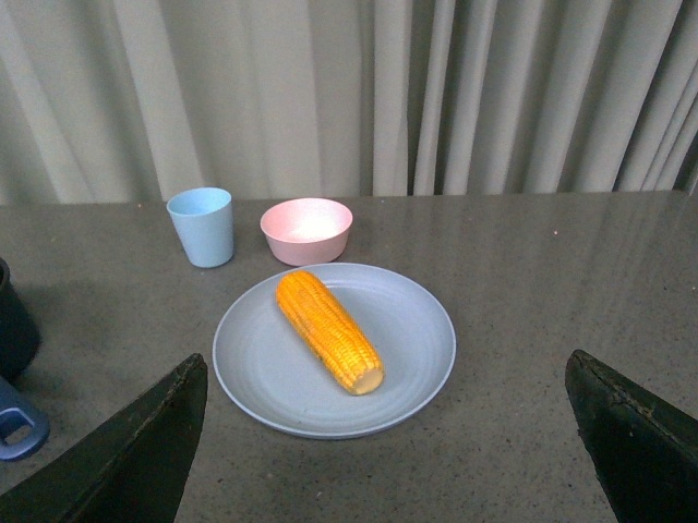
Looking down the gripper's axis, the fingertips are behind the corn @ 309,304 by 0.26 m.
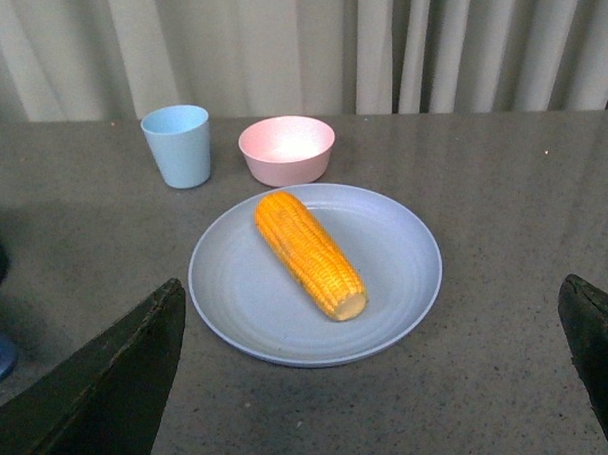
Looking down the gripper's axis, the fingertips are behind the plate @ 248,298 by 0.22 m.
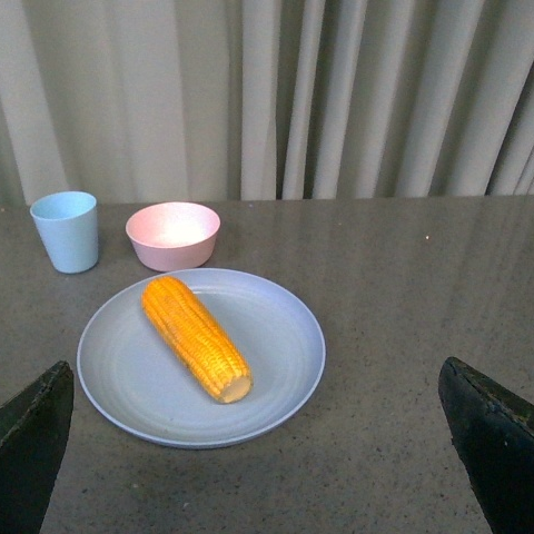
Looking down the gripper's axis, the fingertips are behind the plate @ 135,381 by 0.22 m.
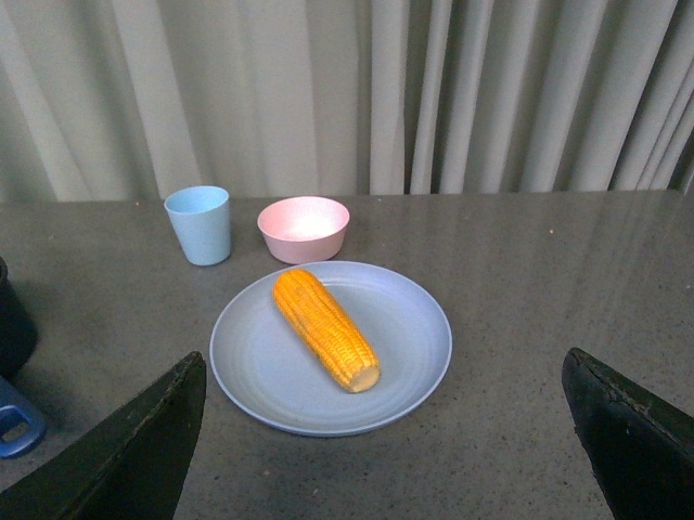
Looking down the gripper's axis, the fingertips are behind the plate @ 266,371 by 0.22 m.
